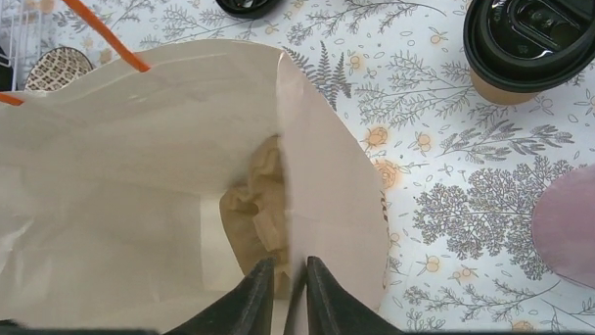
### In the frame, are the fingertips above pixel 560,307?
yes

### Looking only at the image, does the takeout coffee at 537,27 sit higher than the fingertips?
yes

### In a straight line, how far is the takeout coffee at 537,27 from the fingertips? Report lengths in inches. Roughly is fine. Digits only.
9

